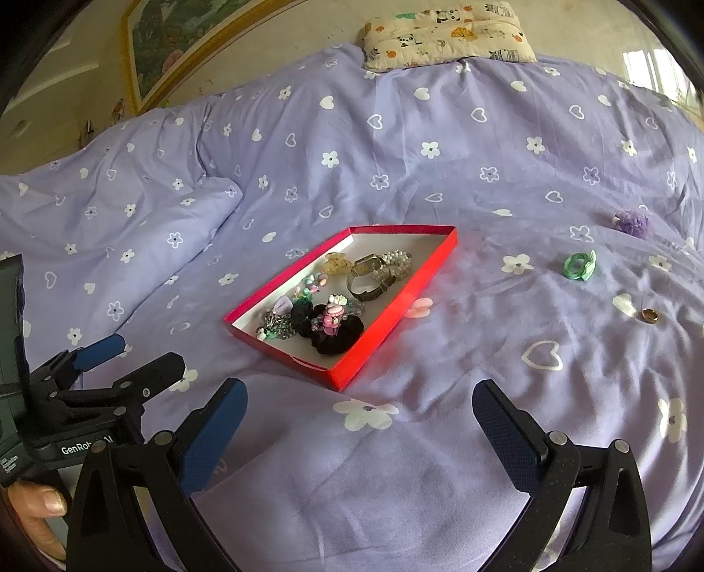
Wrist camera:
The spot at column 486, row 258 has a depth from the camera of 32.0 cm.
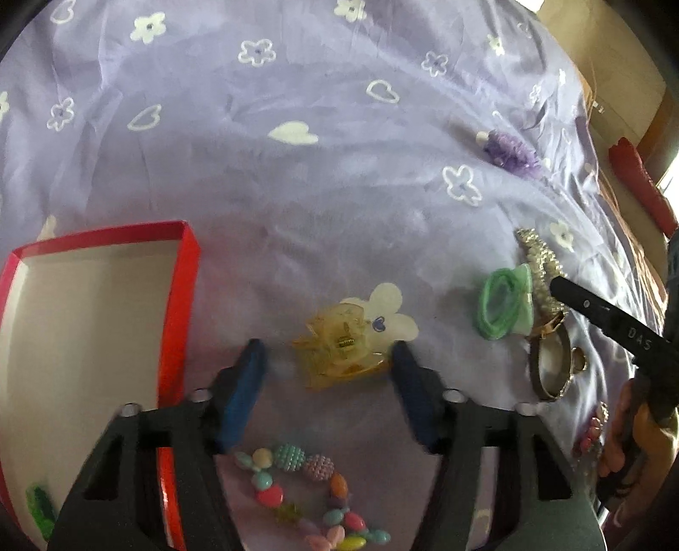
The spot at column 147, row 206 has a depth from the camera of 14.1 cm.
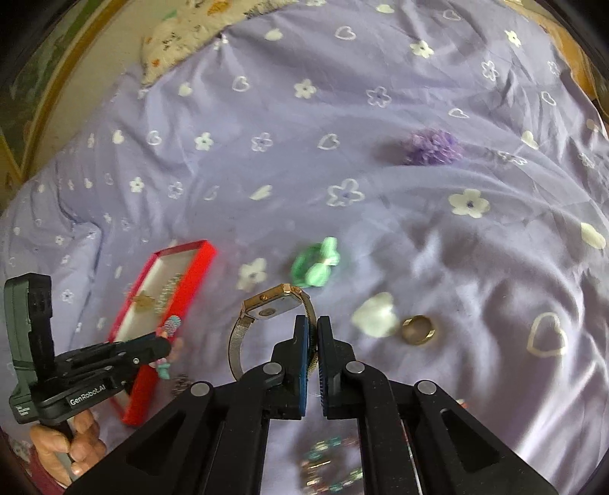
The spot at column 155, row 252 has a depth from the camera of 41.7 cm.
